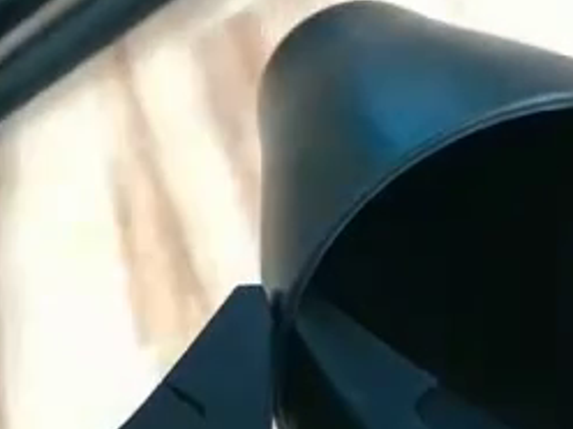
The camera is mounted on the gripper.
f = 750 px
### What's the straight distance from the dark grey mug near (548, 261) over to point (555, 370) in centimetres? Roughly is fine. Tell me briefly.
2 cm

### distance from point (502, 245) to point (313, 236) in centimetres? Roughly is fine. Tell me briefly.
About 6 cm, straight-line.

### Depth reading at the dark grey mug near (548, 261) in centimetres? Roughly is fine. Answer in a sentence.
That's 14 cm.

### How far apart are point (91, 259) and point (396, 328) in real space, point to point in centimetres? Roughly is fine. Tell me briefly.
Approximately 20 cm.

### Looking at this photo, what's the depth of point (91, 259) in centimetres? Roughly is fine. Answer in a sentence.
The depth is 32 cm.

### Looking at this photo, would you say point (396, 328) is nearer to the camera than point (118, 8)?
yes

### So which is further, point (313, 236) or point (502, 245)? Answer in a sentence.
Point (502, 245) is further away.

